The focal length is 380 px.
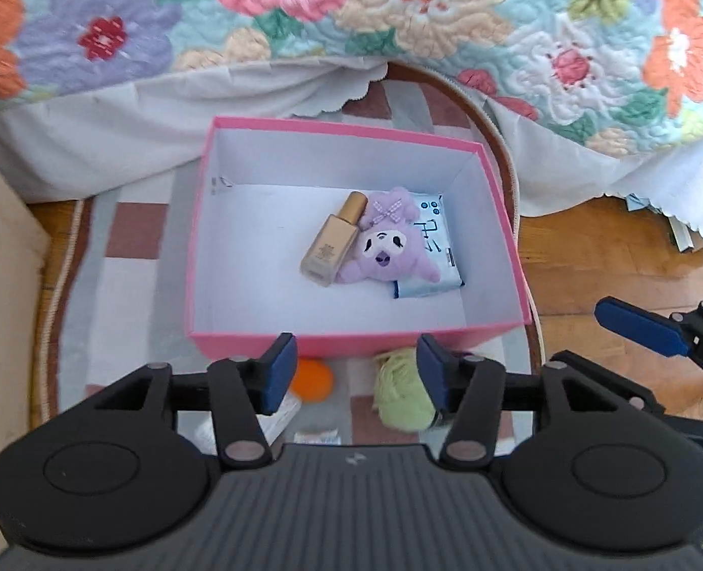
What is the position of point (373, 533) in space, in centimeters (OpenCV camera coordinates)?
(0.3, 3.6, 4.6)

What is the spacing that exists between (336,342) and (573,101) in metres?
0.340

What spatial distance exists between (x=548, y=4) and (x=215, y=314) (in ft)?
1.395

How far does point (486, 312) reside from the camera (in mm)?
374

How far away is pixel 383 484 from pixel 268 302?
1.069ft

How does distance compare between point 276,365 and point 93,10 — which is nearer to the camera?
point 276,365

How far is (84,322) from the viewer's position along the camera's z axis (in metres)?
0.313

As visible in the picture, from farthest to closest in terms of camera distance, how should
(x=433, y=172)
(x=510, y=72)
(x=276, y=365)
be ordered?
(x=433, y=172) > (x=510, y=72) > (x=276, y=365)

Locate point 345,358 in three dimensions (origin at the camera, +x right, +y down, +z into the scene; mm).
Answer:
(-6, 71, 364)

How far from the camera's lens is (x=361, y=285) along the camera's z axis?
1.306 feet

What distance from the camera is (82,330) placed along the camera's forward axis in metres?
0.310

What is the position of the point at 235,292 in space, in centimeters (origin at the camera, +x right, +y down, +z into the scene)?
(-11.5, 0.8, 36.4)

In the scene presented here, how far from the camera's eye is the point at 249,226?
392mm

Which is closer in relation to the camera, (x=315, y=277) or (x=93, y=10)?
(x=93, y=10)

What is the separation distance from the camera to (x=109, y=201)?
0.362 metres

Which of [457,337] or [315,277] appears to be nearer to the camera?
[457,337]

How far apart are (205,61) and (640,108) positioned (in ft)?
1.520

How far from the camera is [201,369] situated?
1.089 feet

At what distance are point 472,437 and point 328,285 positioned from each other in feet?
1.057

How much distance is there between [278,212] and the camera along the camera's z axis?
0.407m

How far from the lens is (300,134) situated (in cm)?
34.0

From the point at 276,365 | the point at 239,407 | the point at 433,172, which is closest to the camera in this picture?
the point at 239,407

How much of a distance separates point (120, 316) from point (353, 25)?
0.366 meters
